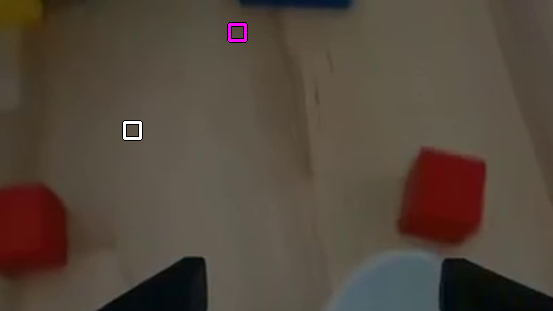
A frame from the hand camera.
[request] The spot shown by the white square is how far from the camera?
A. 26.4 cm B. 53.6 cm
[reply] A
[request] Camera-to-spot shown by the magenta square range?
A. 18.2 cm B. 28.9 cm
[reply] B
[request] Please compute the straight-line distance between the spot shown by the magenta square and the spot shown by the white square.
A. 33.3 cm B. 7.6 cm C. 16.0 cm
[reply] B
